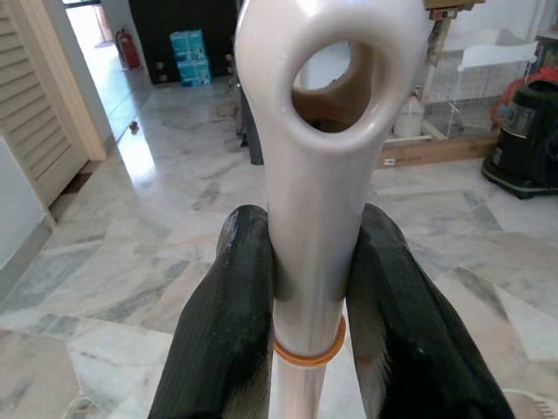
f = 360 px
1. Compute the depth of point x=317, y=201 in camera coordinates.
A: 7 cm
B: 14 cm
A: 7 cm
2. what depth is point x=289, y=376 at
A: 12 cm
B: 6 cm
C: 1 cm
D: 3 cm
A: 12 cm
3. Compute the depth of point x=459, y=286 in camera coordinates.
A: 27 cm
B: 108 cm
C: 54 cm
B: 108 cm
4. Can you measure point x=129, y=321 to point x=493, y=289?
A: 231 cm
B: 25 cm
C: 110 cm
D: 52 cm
C: 110 cm
